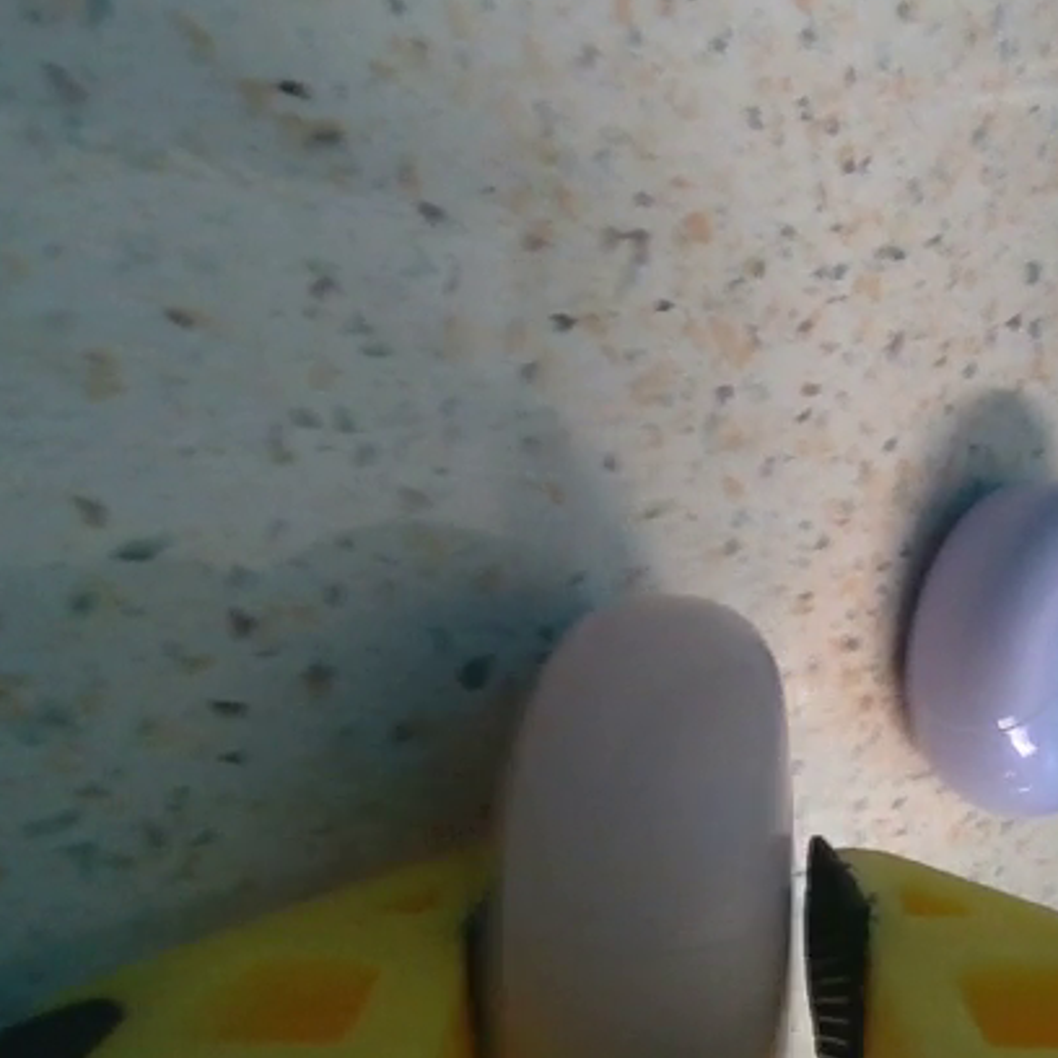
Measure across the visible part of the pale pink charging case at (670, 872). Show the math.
Actual span ≈ 2.3 cm
Endpoints: (493, 872), (792, 872)
Span in pixels = 792 - 493 = 299 px
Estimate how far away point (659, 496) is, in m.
0.107
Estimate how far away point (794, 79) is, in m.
0.112
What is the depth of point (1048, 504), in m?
0.138
